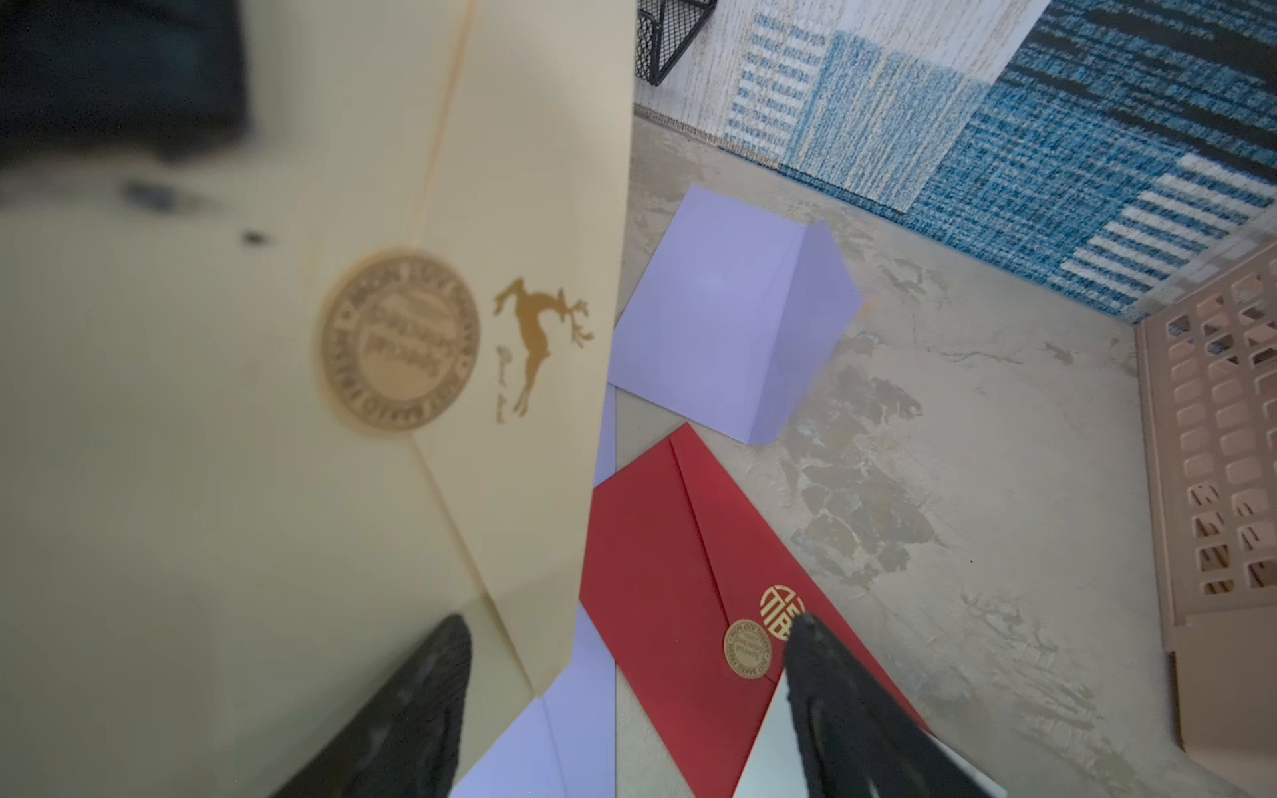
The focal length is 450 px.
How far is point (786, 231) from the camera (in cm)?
40.0
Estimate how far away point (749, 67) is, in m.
0.422
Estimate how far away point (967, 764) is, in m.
0.217
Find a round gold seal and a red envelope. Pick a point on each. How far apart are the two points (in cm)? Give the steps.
Round gold seal: pixel (747, 646), depth ≈ 23.3 cm
Red envelope: pixel (689, 566), depth ≈ 25.0 cm
Gap in the image plane ≈ 4.3 cm
Depth gap = 25.0 - 23.3 = 1.7 cm
Straight-line distance = sqrt(gap in the image plane^2 + depth gap^2) = sqrt(4.3^2 + 1.7^2) = 4.6 cm
